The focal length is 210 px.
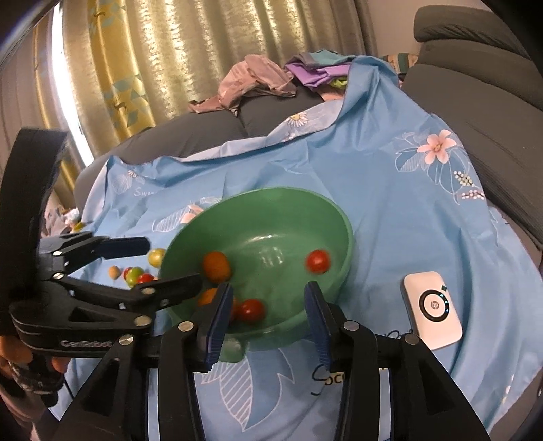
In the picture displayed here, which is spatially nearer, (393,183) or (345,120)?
(393,183)

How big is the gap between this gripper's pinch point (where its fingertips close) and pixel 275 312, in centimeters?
10.2

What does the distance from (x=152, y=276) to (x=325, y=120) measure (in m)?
0.560

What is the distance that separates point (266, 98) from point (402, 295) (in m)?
0.645

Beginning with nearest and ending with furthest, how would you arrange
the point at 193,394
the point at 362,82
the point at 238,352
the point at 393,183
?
the point at 193,394, the point at 238,352, the point at 393,183, the point at 362,82

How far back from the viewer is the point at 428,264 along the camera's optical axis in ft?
0.725

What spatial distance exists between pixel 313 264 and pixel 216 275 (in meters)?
0.118

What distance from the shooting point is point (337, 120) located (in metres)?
0.504

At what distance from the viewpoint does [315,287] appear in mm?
110

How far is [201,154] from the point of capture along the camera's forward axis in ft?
1.926

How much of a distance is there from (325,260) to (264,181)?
26.3cm

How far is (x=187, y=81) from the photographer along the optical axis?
2.620ft

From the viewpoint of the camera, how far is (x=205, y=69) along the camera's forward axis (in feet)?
2.524

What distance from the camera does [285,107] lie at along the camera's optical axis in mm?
567

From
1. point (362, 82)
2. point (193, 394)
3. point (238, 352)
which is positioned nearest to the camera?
point (193, 394)

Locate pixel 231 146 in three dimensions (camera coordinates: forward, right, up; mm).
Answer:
(586, -116, 259)

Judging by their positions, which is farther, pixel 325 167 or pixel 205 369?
pixel 325 167

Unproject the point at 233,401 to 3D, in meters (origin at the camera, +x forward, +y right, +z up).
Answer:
(0.147, -0.035, -0.159)

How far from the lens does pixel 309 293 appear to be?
0.354 feet

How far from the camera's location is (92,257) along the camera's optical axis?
0.126 meters

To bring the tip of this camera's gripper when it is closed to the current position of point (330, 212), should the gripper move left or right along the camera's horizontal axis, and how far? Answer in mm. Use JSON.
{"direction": "right", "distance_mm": 64}

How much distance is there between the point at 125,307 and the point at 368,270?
25.1 centimetres

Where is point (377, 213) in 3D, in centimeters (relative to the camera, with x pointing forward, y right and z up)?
(31.8, 17.9, 3.3)

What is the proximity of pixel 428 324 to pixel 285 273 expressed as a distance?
180 mm

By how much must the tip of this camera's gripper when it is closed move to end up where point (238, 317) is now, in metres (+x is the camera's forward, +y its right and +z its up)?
(0.075, -0.034, -0.051)

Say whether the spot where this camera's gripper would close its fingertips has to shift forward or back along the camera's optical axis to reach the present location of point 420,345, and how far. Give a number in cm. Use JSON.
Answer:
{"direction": "back", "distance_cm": 7.4}

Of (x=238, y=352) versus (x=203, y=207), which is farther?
(x=203, y=207)
